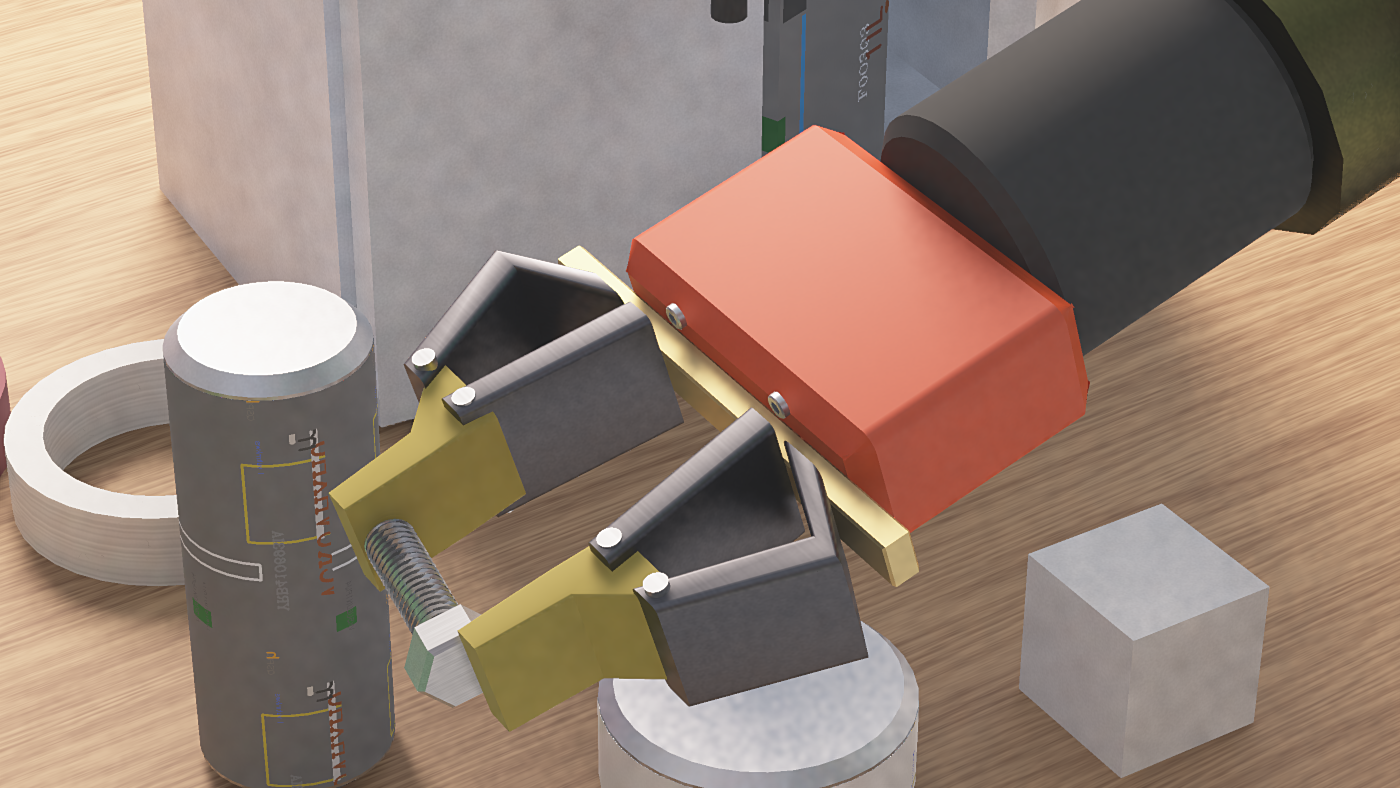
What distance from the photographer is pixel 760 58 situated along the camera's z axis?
1058 millimetres

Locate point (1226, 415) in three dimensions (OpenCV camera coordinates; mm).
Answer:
(166, 7, 1070)

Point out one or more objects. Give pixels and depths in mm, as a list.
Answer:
- block (1142, 639): 895 mm

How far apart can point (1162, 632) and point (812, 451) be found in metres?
0.313

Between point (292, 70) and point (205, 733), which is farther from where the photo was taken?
point (292, 70)

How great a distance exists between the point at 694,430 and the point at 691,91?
0.346ft

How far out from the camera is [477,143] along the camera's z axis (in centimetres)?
102.2

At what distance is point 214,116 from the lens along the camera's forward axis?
3.644 feet

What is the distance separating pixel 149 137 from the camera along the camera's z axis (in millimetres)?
1221

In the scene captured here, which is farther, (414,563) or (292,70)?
(292,70)

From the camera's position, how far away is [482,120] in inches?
40.10

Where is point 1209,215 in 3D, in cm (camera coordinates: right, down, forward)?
(9.5, -3.3, 63.2)

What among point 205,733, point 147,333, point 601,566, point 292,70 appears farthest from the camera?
point 147,333

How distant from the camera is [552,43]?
3.337 ft

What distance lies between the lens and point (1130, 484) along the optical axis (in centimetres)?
103.7

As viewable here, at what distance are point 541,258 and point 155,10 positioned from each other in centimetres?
18.0

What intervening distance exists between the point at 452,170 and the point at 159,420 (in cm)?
12.7

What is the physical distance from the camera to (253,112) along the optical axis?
107.3 cm
